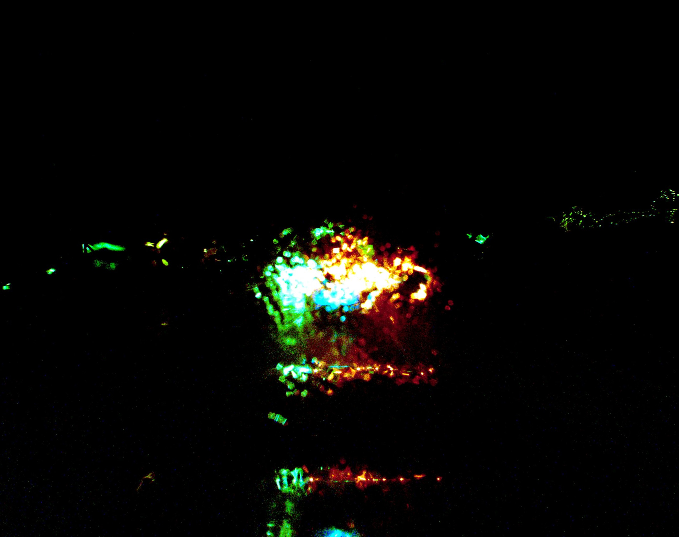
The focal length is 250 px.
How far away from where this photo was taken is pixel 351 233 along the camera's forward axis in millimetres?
52263

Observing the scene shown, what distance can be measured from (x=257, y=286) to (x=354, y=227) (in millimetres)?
32864

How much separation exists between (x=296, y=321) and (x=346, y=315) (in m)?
1.55

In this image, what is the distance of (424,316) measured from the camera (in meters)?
7.94

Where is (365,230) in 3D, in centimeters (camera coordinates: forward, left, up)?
(5204, -443, 727)

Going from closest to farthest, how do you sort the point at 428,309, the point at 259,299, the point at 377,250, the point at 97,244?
the point at 428,309 → the point at 259,299 → the point at 97,244 → the point at 377,250

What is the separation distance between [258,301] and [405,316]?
23.6 feet

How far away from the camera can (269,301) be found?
39.4 ft

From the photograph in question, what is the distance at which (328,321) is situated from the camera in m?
7.73

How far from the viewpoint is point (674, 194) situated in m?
13.2

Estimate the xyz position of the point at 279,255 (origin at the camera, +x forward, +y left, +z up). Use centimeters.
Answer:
(5536, 1415, 245)

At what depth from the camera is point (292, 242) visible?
699 inches

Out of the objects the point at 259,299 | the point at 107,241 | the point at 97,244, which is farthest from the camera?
the point at 107,241

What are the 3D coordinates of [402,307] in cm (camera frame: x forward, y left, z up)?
(962, -220, -152)

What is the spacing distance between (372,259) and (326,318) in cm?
4523

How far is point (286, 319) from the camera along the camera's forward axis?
756 cm

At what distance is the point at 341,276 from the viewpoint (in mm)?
7855

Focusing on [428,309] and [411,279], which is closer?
[428,309]

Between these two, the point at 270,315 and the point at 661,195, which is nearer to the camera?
the point at 270,315

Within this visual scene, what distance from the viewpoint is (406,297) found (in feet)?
38.8

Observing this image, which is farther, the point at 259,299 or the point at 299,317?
the point at 259,299

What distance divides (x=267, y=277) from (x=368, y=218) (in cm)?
2676

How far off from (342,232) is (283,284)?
85.0 ft
